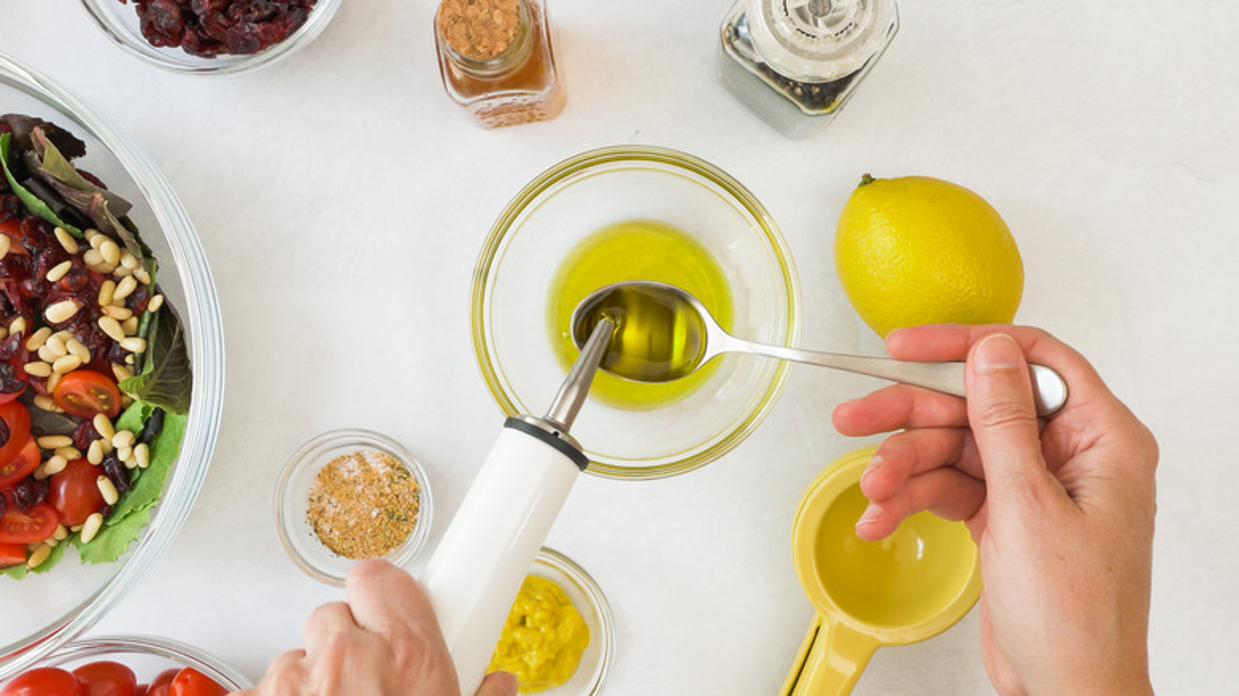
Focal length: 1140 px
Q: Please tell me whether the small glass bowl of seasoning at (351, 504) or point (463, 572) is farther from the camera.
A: small glass bowl of seasoning at (351, 504)
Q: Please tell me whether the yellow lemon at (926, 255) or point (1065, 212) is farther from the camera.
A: point (1065, 212)
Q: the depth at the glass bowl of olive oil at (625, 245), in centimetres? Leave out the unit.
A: 44.2
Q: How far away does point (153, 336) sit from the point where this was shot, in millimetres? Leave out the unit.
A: 429
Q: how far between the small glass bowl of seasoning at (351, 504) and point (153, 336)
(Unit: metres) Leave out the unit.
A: 0.099
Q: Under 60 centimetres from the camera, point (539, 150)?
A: Yes.
